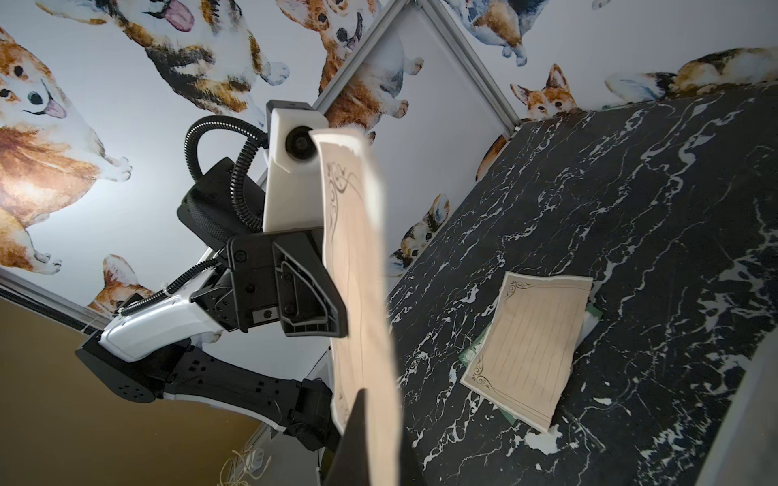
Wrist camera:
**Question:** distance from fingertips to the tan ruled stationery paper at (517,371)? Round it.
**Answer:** 35 cm

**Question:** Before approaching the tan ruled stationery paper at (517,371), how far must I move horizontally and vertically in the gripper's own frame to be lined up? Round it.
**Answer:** 19 cm to the right, 22 cm down

